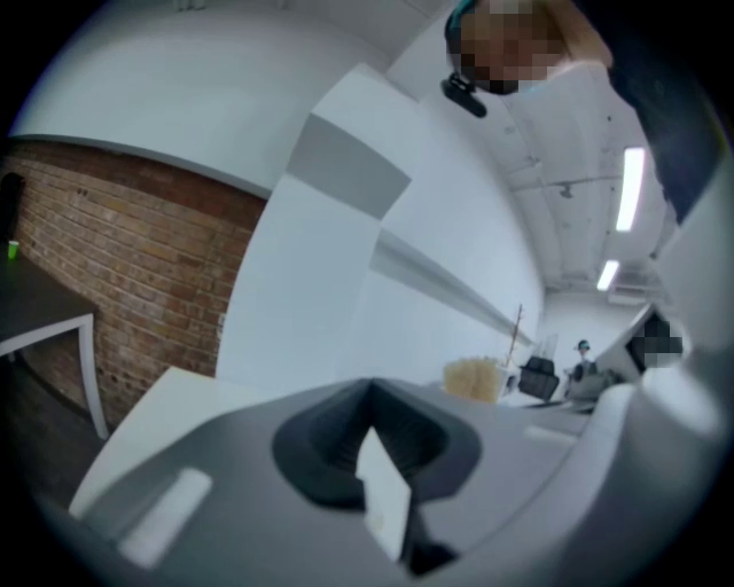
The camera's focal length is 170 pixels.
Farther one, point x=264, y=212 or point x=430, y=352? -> Point x=430, y=352
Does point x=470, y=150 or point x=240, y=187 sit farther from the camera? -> Point x=470, y=150
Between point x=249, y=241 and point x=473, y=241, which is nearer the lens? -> Point x=249, y=241
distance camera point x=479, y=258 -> Approximately 45.0 inches
